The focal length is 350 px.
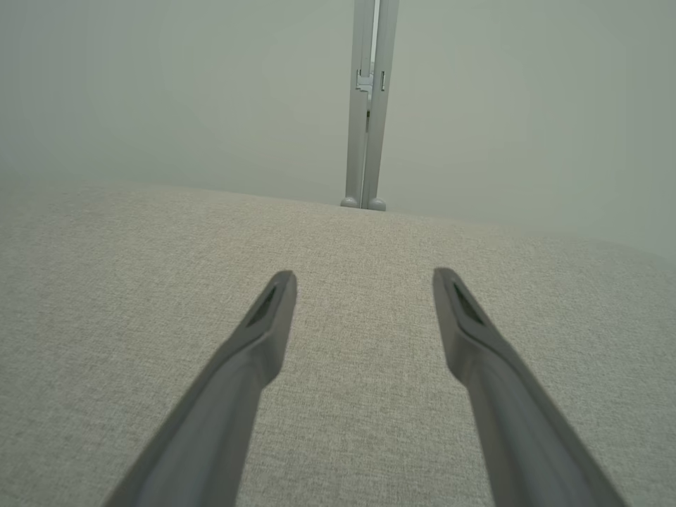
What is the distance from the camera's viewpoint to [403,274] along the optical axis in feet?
1.052

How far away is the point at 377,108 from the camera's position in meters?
0.687

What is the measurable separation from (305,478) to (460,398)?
105 mm

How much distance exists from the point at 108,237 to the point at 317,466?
0.999 ft

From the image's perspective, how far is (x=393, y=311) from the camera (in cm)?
27.8

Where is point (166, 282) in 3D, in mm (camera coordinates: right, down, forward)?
(-143, 24, 295)

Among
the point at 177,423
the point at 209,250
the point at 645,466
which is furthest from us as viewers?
the point at 209,250

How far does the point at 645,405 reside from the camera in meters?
0.220

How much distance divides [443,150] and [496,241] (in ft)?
1.249

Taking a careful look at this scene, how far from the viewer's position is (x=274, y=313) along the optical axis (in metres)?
0.092

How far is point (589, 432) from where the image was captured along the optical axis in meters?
0.203

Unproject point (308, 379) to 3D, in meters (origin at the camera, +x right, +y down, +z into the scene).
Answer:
(-0.019, 0.080, 0.222)

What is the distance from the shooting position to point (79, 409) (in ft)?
0.660

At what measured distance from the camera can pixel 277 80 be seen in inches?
26.90

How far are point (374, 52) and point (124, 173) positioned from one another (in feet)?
2.030

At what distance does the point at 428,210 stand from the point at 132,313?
2.140ft

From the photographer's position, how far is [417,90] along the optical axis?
65.9cm

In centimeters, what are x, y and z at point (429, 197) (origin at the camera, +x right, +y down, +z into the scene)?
(20.6, -12.5, 76.8)

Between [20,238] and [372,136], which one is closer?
[20,238]

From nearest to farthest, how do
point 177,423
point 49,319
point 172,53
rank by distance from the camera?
point 177,423, point 49,319, point 172,53

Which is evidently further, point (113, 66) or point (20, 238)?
point (113, 66)

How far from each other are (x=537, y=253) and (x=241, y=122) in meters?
0.620

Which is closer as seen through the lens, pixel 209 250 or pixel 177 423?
pixel 177 423
